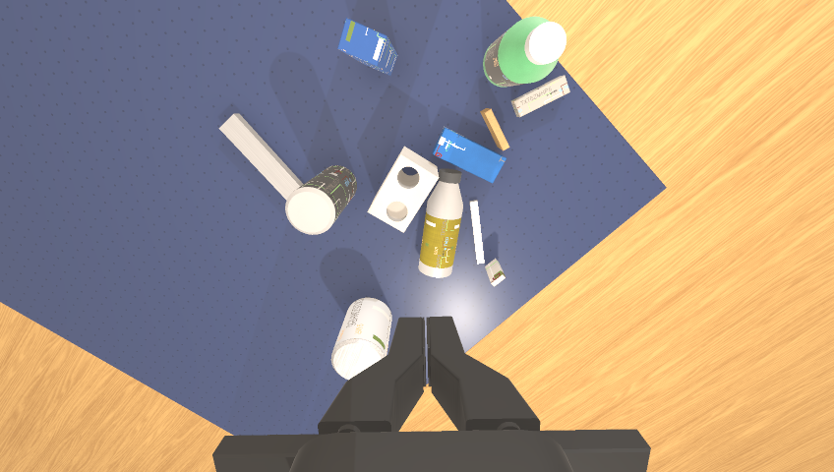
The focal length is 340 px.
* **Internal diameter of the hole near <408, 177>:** 2.6 cm
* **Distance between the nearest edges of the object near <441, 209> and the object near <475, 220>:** 1.6 cm
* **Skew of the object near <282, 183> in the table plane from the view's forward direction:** 41 degrees
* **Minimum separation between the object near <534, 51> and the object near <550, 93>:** 1.6 cm
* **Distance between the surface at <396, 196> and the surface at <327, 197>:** 8.8 cm
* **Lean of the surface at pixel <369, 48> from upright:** 90 degrees
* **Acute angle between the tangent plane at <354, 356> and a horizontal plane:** 0 degrees
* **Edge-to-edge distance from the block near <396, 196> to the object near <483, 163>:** 1.3 cm
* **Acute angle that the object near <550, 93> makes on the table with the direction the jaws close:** 25 degrees
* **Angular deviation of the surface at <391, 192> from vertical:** 90 degrees
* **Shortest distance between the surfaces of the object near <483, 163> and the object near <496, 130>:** 0.7 cm
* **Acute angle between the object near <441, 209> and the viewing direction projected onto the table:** 4 degrees
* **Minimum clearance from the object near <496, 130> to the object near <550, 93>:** 2.9 cm
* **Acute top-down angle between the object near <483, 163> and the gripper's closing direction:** 27 degrees
